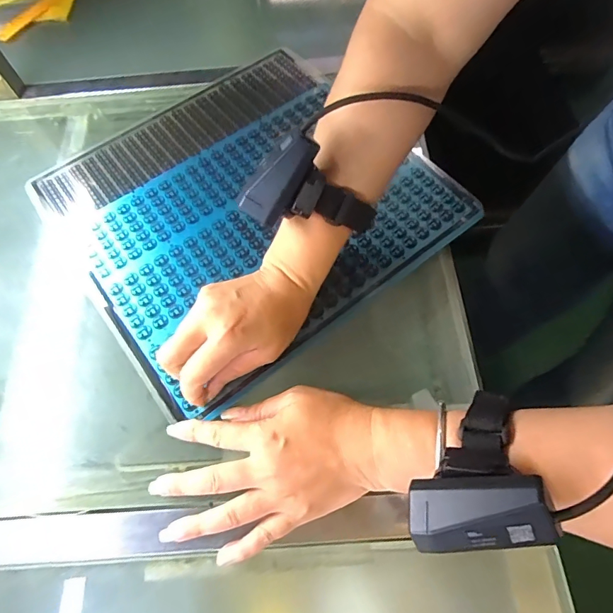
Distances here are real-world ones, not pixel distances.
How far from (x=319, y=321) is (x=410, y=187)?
17.9 centimetres

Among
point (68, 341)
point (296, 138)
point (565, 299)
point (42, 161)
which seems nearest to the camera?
point (296, 138)

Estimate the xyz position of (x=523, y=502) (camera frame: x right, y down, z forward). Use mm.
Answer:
(106, 96, 205)

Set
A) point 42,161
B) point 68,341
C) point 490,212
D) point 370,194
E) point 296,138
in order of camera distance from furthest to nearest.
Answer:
point 490,212, point 42,161, point 68,341, point 370,194, point 296,138

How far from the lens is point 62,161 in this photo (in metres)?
0.474

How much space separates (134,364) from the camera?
370 mm

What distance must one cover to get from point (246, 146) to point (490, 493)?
1.334 ft

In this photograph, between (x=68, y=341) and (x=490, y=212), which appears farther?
(x=490, y=212)

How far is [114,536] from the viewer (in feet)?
1.029

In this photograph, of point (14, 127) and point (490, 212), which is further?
point (490, 212)

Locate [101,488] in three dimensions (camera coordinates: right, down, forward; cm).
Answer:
(-16.3, 14.5, 33.6)

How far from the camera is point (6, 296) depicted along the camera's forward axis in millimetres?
403

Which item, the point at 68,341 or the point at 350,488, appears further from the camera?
the point at 68,341

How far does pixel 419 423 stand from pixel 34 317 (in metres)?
0.351

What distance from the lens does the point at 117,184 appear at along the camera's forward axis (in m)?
0.454

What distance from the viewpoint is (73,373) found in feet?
1.209

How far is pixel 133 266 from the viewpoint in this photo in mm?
408

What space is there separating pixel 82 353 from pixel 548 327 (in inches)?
33.27

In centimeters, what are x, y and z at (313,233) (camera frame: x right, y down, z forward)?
(0.5, -5.7, 33.0)

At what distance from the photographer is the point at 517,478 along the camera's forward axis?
0.213 meters

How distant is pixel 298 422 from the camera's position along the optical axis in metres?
0.299

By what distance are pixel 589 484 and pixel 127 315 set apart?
1.187ft

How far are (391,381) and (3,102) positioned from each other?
0.563 meters
